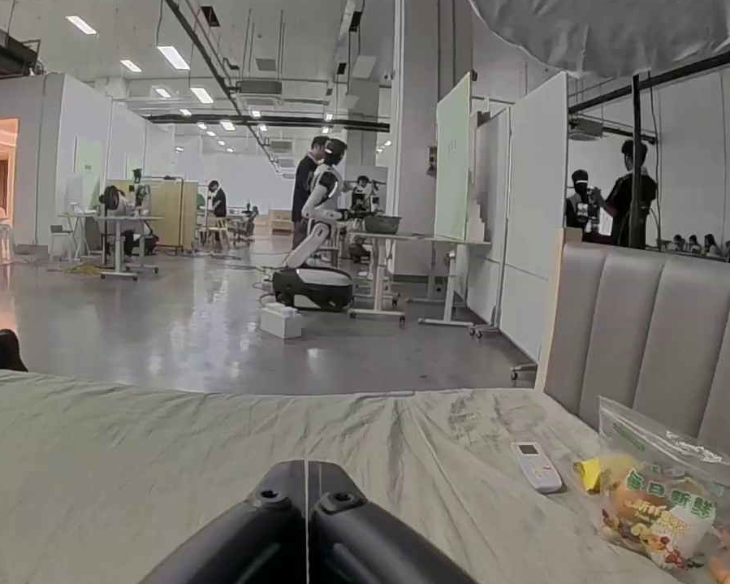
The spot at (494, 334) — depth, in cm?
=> 370.1 cm
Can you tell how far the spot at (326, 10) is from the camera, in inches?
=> 261.7 in
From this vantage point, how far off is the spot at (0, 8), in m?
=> 4.552 m
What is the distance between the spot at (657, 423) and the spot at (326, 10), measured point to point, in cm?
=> 787.1 cm
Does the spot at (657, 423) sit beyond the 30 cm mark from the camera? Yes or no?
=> Yes
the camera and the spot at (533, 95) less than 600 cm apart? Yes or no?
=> Yes
